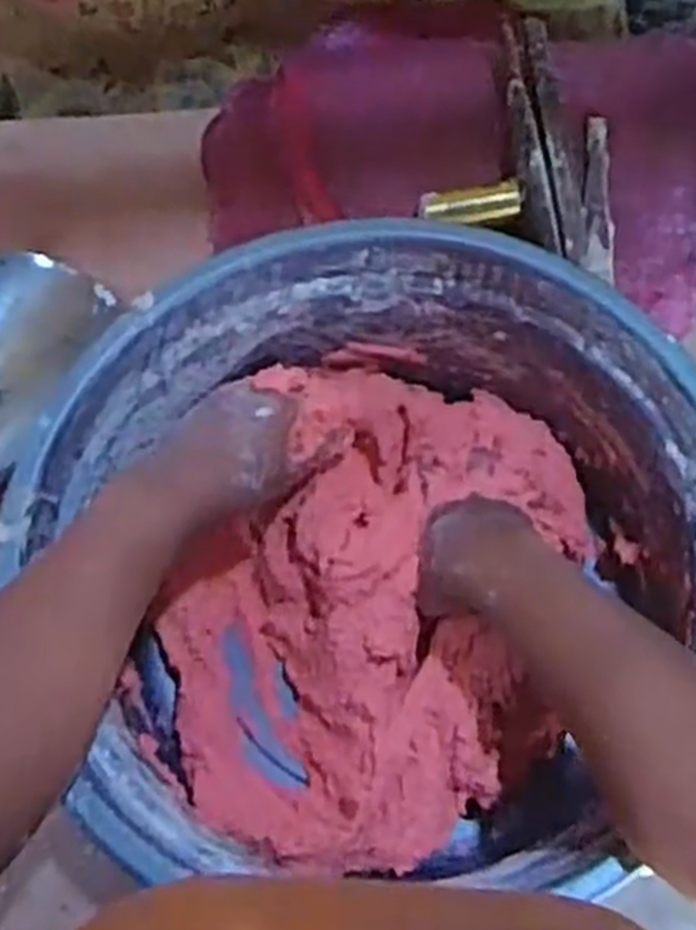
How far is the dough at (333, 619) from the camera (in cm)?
66.5
